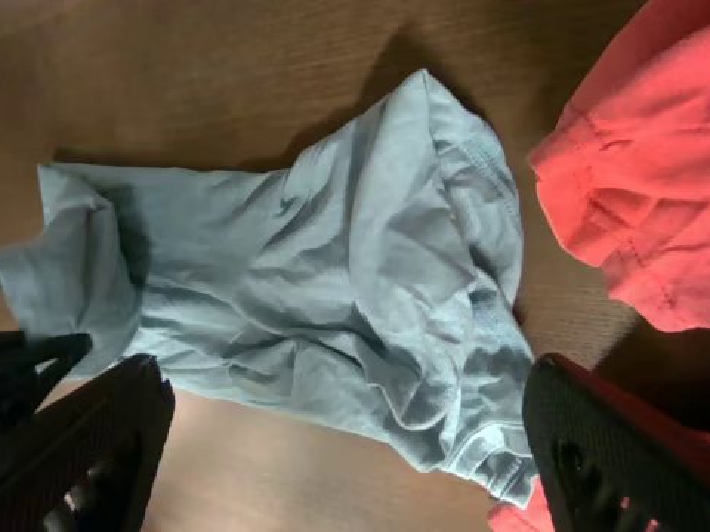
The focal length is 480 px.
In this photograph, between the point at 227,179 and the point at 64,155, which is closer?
the point at 227,179

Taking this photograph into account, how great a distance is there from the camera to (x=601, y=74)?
16.0cm

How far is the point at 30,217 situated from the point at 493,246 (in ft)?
1.46

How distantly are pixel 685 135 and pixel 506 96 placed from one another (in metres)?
0.11

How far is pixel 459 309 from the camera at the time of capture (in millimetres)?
224

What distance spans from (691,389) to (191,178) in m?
0.33

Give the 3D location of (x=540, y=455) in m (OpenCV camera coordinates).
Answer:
(0.037, 0.038, 0.095)

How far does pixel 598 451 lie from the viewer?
75 mm

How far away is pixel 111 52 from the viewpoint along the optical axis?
34.4 centimetres

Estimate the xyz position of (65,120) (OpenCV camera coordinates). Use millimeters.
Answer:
(-240, -121, 391)

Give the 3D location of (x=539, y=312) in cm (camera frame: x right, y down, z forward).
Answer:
(9.9, 2.5, 26.1)

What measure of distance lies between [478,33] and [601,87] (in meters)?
0.09

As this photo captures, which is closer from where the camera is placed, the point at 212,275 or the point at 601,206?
the point at 601,206

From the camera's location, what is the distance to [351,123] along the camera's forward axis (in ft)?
0.86

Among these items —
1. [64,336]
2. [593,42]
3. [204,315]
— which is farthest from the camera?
[204,315]

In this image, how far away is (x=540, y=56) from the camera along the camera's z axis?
22.2cm

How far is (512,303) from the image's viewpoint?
24.8 centimetres

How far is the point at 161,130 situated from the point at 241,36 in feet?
0.32

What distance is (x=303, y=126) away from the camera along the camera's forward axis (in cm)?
29.0

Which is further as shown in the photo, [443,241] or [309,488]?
[309,488]

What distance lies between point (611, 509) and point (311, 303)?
0.22 meters

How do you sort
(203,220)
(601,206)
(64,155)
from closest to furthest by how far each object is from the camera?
(601,206) < (203,220) < (64,155)

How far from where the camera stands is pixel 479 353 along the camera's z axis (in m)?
0.25
